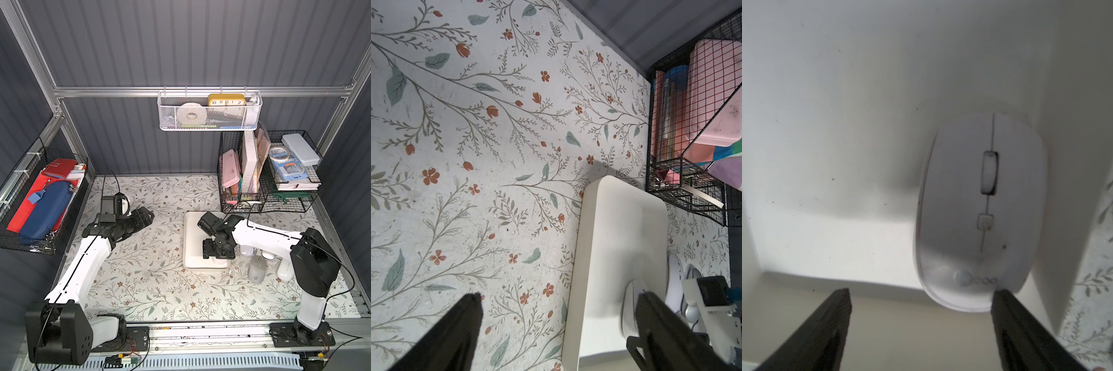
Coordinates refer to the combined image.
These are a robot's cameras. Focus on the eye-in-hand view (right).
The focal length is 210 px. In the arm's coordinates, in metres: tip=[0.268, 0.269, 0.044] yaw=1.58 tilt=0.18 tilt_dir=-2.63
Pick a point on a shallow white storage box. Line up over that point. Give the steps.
Shallow white storage box: at (828, 128)
Spot straight below the gripper: (928, 290)
Error right in the picture: about -0.055 m
Error up in the picture: about 0.070 m
Picture right, in the arm's axes = (cos(yaw), sin(yaw)) = (cos(1.58), sin(1.58)) = (-0.009, 1.000)
Picture up, in the arm's axes = (-sin(yaw), cos(yaw)) = (-1.000, -0.009)
Move = error right * picture right + error up * picture up = -0.055 * (-0.009, 1.000) + 0.070 * (-1.000, -0.009) = (-0.070, -0.056) m
Goal = tip + move = (0.268, 0.269) + (-0.070, -0.056) = (0.198, 0.213) m
Length of the move = sqrt((-0.070)^2 + (-0.056)^2) = 0.090 m
Lined up already (within 0.02 m)? 0.090 >= 0.02, so no
